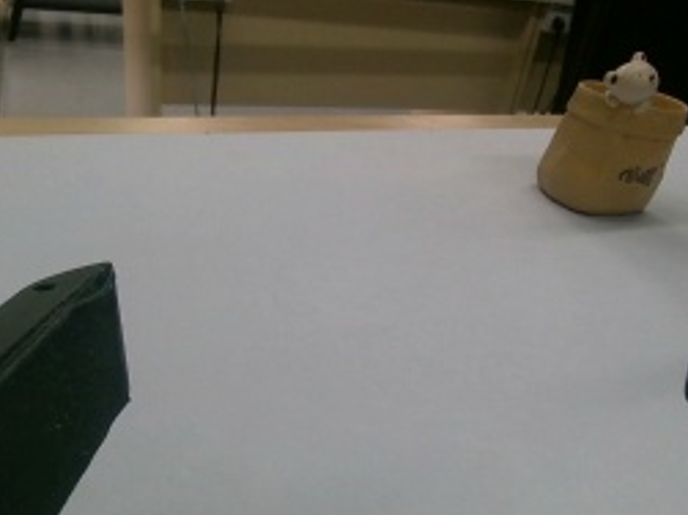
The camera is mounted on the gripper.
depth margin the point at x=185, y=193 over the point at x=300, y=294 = 7.5 cm
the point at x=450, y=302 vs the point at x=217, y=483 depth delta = 10.9 cm
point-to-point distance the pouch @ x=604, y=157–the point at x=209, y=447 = 32.5 cm
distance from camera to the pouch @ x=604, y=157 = 39.8 cm
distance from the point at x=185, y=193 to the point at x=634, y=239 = 29.0 cm
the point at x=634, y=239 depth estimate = 39.1 cm
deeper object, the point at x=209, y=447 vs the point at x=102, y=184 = the point at x=102, y=184
